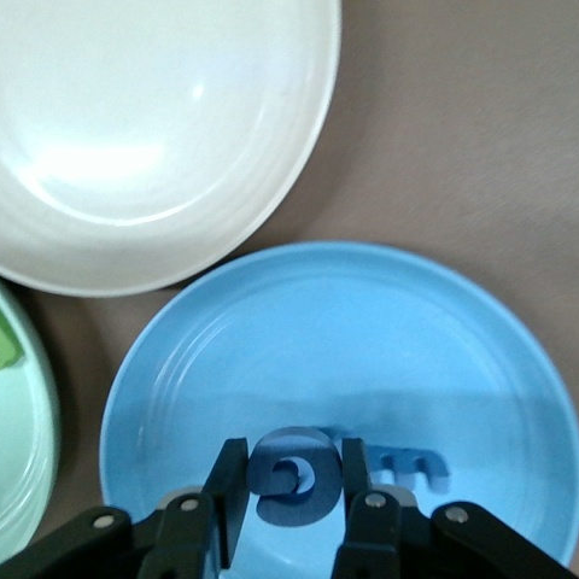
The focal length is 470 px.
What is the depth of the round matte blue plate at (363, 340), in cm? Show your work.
Actual span ≈ 18.4 cm
Edge pixels: (121, 368), (575, 414)
Span in the image = √((575 - 121)² + (414 - 368)²) = 456 px
Depth = focal length × actual span / span in the image = 470 × 18.4 / 456 = 19.0 cm
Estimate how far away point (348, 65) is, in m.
0.196
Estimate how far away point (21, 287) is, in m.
0.225
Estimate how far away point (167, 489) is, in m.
0.215
